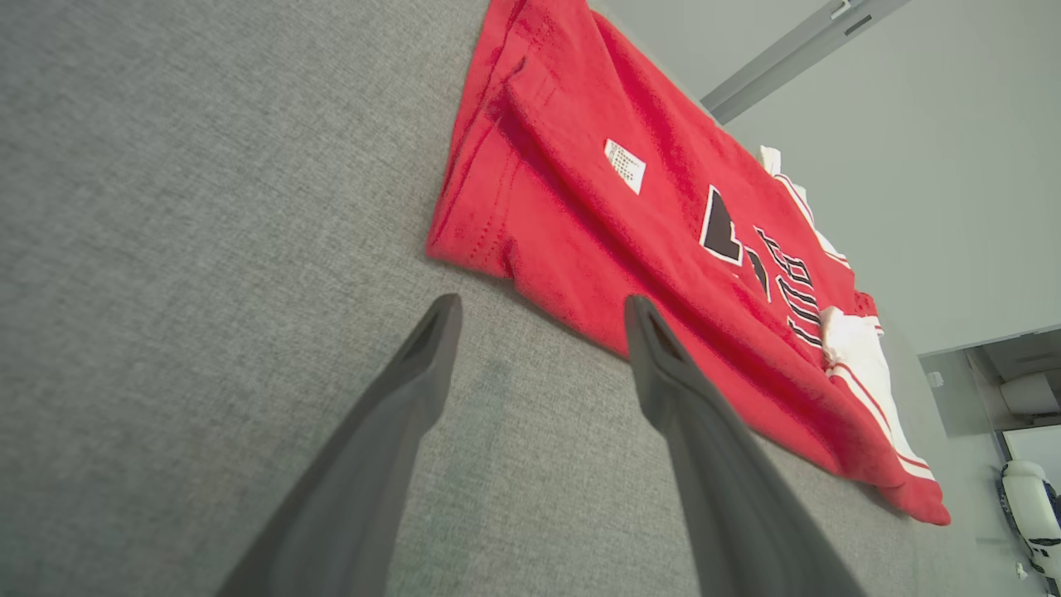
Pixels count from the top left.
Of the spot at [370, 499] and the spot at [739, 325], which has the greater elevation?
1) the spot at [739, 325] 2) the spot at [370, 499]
2
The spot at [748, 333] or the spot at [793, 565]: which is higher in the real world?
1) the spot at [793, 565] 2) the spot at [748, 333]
1
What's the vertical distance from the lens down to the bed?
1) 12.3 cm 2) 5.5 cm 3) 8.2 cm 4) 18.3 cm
1
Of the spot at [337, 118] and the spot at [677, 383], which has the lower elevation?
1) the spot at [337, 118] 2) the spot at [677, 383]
1
